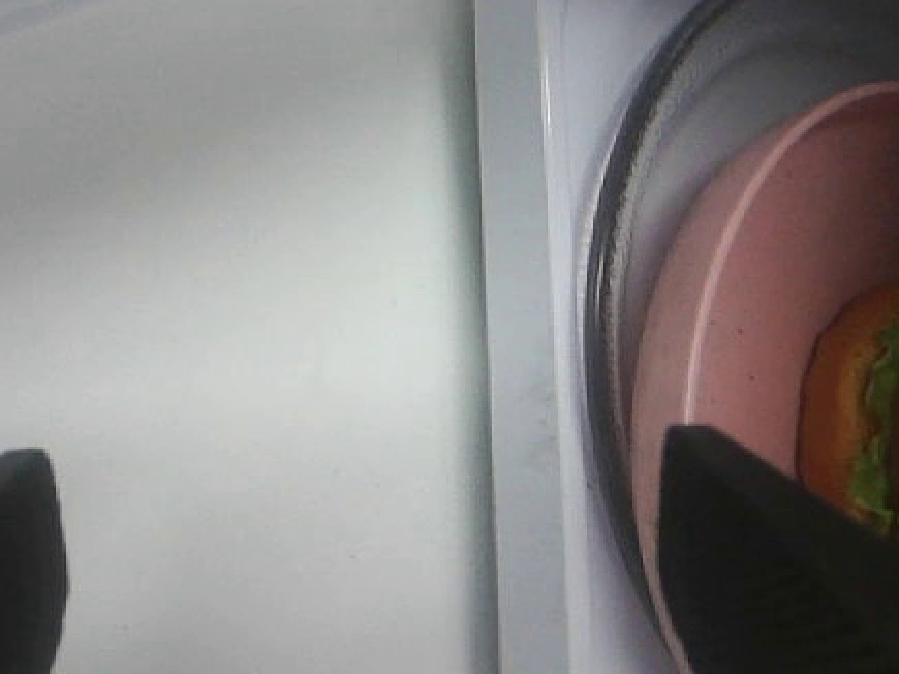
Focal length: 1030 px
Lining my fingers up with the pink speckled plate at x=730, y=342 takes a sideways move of 106 millimeters to the right.
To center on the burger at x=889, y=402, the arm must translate right.
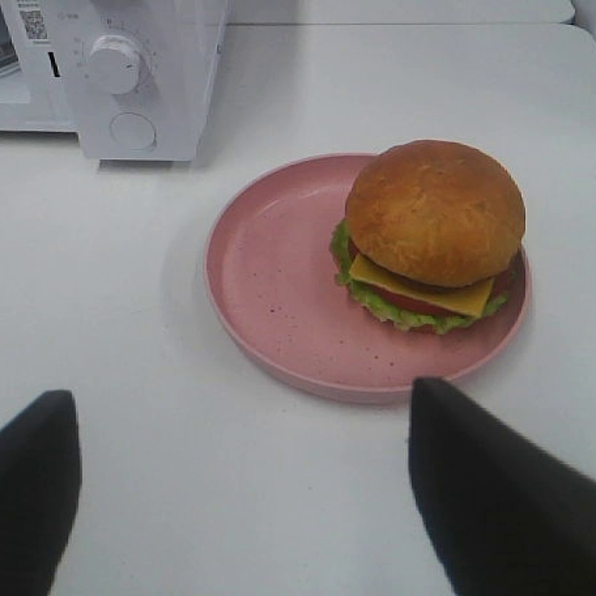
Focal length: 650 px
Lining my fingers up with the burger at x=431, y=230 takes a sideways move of 110 millimeters to the right.
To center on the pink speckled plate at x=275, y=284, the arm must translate right.
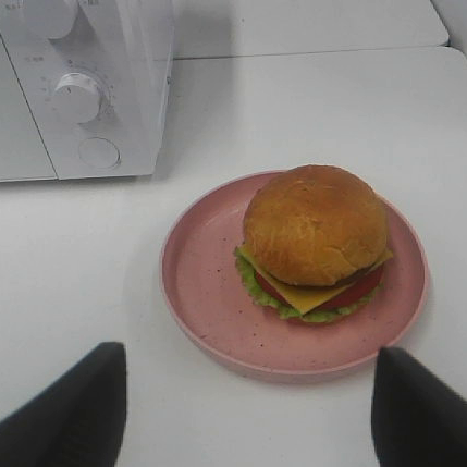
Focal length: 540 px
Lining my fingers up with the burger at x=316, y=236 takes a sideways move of 40 millimeters to the right.
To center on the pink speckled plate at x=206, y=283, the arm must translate left.
